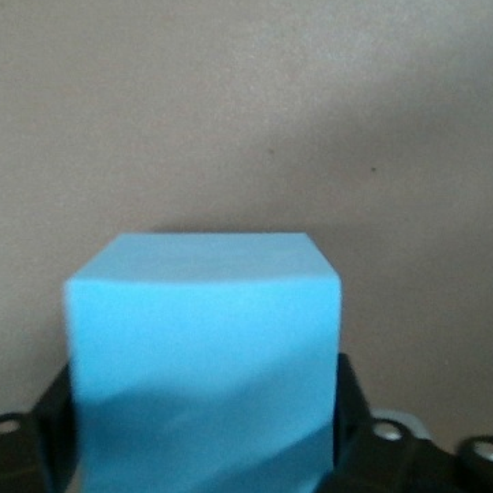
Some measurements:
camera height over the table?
0.187 m

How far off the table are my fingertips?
0.020 m

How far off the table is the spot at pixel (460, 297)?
0.000 m

